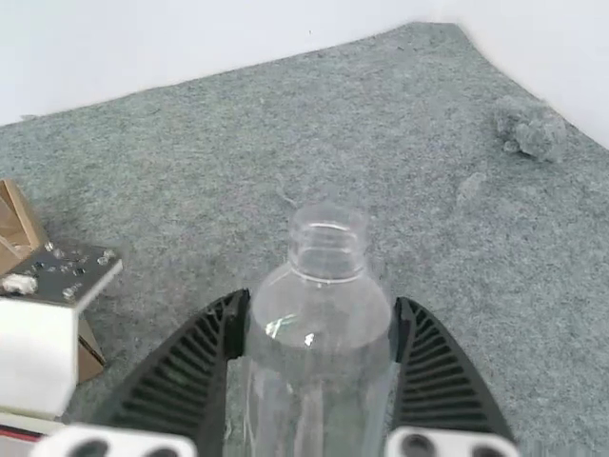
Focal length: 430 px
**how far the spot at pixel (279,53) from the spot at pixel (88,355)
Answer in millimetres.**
463 millimetres

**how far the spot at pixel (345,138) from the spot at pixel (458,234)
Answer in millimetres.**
148 millimetres

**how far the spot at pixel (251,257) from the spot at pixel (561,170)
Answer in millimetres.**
295 millimetres

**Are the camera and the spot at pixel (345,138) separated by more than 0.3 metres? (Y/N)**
Y

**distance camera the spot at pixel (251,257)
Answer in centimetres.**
34.4 centimetres

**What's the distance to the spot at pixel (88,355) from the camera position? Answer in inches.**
10.8 inches

